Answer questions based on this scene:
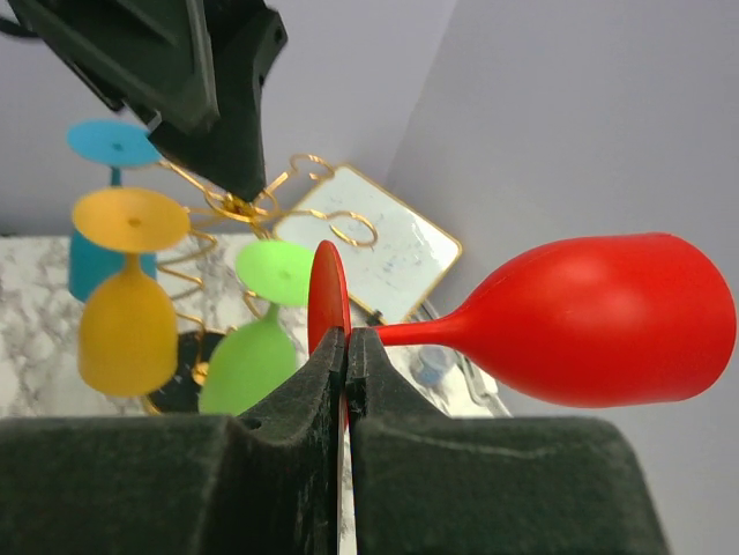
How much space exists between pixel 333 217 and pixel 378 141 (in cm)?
19.4

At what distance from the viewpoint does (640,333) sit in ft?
0.574

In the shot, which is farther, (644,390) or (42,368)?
(42,368)

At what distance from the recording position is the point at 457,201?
2.746 feet

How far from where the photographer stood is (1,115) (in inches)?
22.80

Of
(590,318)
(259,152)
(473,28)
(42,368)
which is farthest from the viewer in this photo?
(473,28)

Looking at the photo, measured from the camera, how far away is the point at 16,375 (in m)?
0.513

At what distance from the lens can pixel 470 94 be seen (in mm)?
789

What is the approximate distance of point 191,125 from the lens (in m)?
0.157

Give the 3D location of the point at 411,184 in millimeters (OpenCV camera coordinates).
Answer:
(82, -196, 937)

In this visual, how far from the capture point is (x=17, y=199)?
0.655 meters

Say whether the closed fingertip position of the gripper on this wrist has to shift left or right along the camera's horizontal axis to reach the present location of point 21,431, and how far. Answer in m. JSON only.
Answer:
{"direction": "left", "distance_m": 0.020}

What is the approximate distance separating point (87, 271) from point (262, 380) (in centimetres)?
21.2

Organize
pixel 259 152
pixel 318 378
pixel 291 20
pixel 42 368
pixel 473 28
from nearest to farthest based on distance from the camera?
pixel 318 378, pixel 259 152, pixel 42 368, pixel 291 20, pixel 473 28

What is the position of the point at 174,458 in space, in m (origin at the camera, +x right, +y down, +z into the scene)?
(-0.014, 0.013, 0.032)

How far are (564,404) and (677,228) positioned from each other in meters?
0.466

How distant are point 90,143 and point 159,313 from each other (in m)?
0.154

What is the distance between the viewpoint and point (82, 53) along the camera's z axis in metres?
0.162

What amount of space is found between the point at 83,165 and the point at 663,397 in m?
0.761

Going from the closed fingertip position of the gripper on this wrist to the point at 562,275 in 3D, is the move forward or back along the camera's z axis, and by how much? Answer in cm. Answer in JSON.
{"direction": "forward", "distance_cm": 3.1}

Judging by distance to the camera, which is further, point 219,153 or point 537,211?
point 537,211

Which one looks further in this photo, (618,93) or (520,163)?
(520,163)

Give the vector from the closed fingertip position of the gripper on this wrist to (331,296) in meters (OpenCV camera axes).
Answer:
(-0.007, -0.012, 0.008)

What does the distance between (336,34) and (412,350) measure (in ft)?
1.753

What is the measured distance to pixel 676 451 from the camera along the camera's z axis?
56.6 centimetres

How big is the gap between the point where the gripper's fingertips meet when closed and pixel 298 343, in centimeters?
57.0

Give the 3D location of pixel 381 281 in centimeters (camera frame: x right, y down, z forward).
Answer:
(1.8, 0.3, 80.4)
